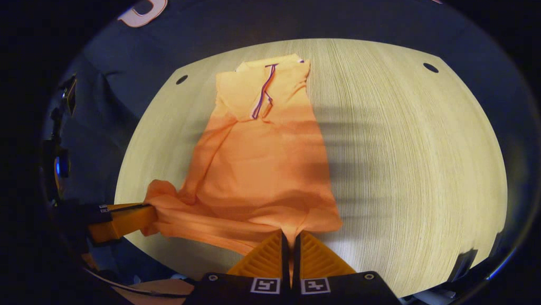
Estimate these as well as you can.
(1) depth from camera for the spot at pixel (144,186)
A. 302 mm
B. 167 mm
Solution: A
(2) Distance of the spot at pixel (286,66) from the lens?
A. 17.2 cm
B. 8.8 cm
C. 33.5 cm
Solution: C
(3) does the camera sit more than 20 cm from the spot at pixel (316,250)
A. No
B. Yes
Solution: A
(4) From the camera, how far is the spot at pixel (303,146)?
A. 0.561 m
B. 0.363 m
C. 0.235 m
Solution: C
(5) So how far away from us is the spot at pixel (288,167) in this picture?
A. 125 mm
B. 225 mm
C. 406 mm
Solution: B
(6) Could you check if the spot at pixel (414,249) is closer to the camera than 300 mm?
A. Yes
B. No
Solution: A
